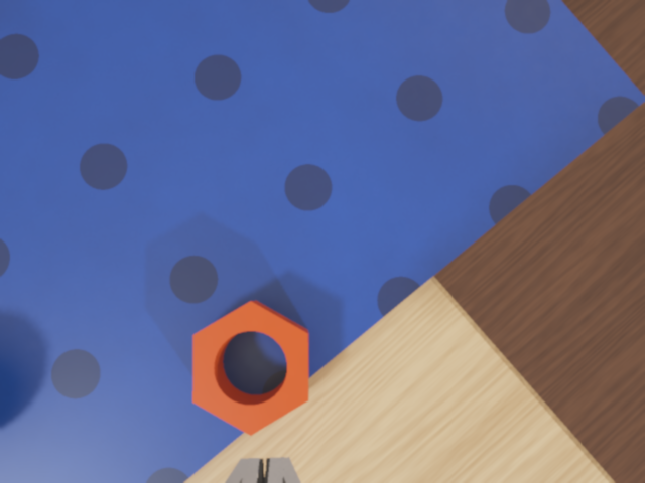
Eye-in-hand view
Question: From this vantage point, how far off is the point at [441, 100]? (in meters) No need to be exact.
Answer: The distance from the camera to the point at [441, 100] is 0.24 meters.

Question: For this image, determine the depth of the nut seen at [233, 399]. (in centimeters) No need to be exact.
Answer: The camera sees the nut seen at [233, 399] at a depth of 21 centimeters.

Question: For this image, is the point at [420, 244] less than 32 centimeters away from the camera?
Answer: Yes.

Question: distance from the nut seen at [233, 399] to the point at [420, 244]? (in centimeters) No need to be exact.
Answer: Between the nut seen at [233, 399] and the point at [420, 244], the distance is 9 centimeters.

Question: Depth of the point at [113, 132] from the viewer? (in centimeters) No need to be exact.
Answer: In camera coordinates, the point at [113, 132] has a depth of 23 centimeters.

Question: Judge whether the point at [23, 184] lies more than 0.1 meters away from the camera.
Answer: Yes.

